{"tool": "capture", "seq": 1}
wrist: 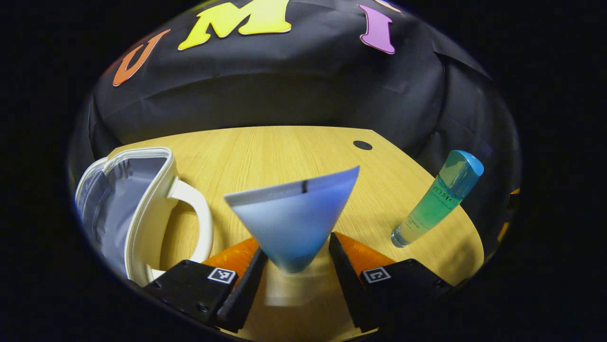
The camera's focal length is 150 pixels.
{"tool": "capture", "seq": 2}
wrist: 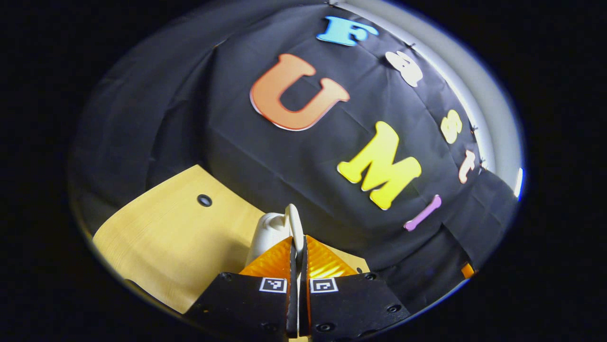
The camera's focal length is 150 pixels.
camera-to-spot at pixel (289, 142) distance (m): 0.498
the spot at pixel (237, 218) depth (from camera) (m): 0.456
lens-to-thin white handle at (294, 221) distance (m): 0.129
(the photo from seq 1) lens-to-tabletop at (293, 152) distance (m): 0.283
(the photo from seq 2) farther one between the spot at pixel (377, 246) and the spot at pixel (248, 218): spot at pixel (377, 246)
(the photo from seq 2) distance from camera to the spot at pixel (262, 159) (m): 0.509
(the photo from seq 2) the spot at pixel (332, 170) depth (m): 0.534
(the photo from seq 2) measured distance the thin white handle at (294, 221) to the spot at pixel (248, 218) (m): 0.429
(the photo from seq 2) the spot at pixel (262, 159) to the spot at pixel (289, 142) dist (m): 0.119
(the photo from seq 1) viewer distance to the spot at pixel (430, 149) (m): 0.421
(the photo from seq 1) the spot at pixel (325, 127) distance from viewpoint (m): 0.412
